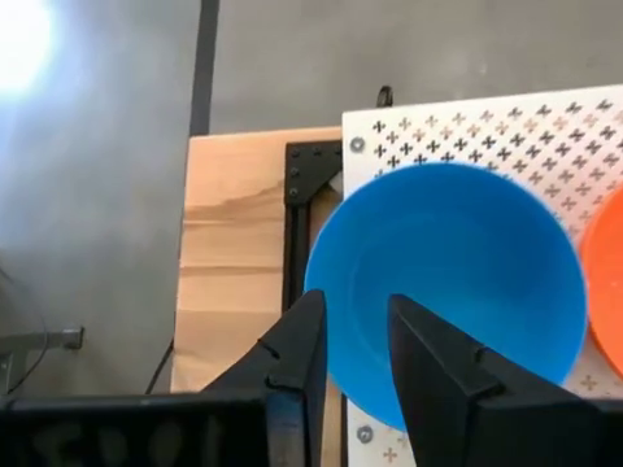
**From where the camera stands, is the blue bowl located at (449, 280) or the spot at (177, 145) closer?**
the blue bowl located at (449, 280)

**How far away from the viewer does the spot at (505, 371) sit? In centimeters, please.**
6.5 cm

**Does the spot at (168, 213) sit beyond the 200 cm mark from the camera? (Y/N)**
N

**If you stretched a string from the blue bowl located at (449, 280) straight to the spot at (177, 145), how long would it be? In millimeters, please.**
1374 mm

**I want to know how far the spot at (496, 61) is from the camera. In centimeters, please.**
124.0 cm

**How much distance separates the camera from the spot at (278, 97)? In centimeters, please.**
138.9 cm

